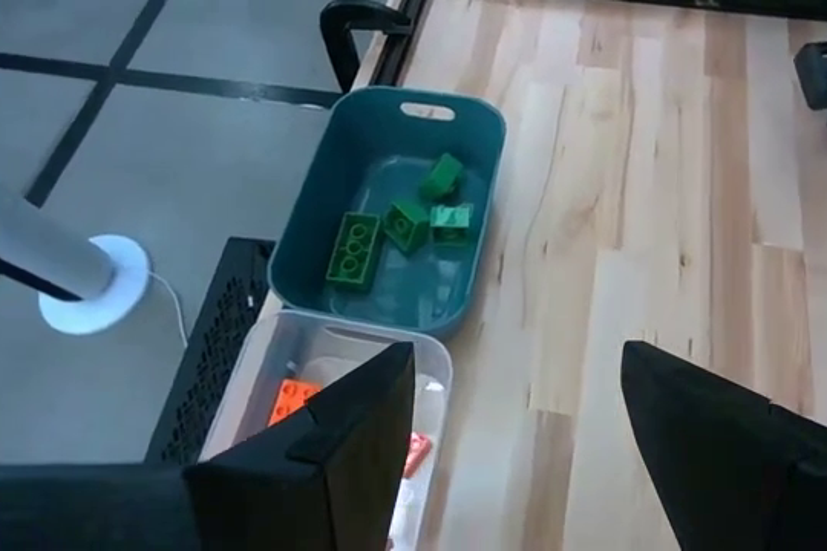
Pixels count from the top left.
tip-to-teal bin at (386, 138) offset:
9 cm left, then 2 cm up, then 38 cm forward
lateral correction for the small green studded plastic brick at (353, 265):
left
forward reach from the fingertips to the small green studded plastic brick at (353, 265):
30 cm
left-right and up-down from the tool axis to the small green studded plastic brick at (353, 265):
11 cm left, then 8 cm down
